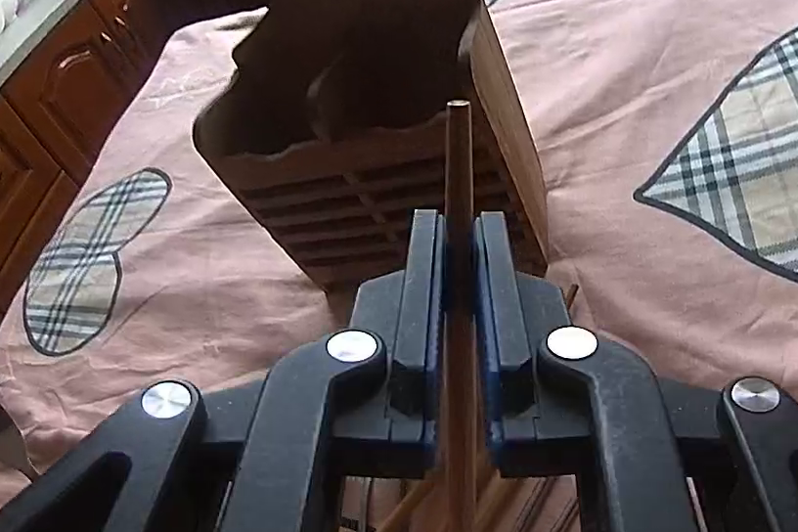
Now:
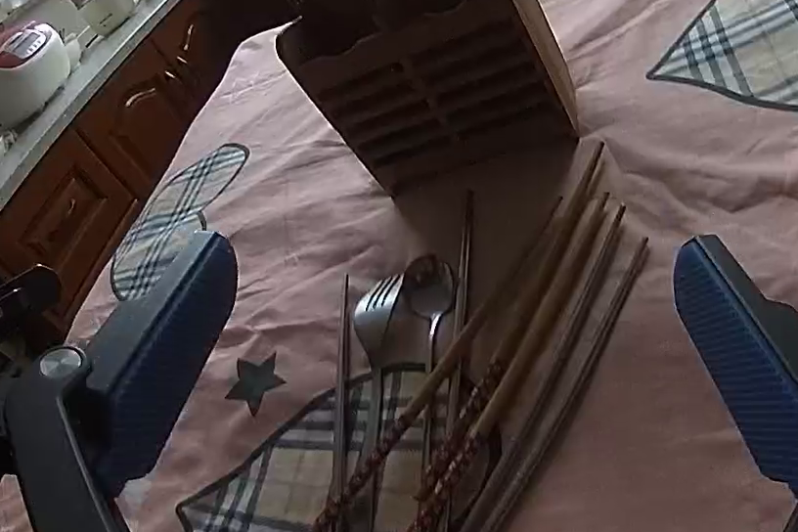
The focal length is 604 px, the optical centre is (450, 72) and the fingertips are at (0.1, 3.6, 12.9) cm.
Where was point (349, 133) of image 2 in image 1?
[277, 231]
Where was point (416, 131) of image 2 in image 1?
[357, 241]
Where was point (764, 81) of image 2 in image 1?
[772, 234]
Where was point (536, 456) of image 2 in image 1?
out of view
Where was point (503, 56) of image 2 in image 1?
[470, 182]
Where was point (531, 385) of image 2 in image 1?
out of view
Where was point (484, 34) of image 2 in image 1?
[449, 160]
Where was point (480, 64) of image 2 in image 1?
[442, 188]
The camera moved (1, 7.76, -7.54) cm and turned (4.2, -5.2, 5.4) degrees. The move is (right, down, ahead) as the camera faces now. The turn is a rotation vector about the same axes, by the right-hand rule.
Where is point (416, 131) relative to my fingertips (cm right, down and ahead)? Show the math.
Same point in image 1: (357, 241)
Lens distortion: small
Corrected for the turn = (357, 241) rotated by (-4.2, 5.2, -5.4) degrees = (429, 294)
Parallax in y = 294 - 131 = 163 px
Pixels from centre = 294 - 72 = 222 px
Depth = (focal length * move down - pixels from centre * move ahead) / parallax = (604 * 7.76 - 222 * (-7.54)) / 163 = (4687.04 - (-1673.88)) / 163 = 6360.92 / 163 = 39.0 cm
Right of the camera = (x - centre x) * depth / focal length = (416 - 450) * 39.0 / 604 = -2.2 cm
Down from the camera = (y - centre y) * depth / focal length = (131 - 72) * 39.0 / 604 = 3.8 cm
From the fingertips = (right, down, depth) - fingertips = (-2.2, 3.8, 39.0) - (0.1, 3.6, 12.9) = (-2.3, 0.2, 26.1) cm
Would the fingertips close on that exact spot? no
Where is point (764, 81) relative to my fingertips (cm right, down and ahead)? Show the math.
Same point in image 1: (772, 234)
Lens distortion: too large to triangulate
Depth by eye ≈ 31.7 cm
Right of the camera ≈ 18.2 cm
Down from the camera ≈ 0.5 cm
From the fingertips = (right, down, depth) - fingertips = (18.2, 0.5, 31.7) - (0.1, 3.6, 12.9) = (18.1, -3.1, 18.8) cm
Would the fingertips close on that exact spot? no
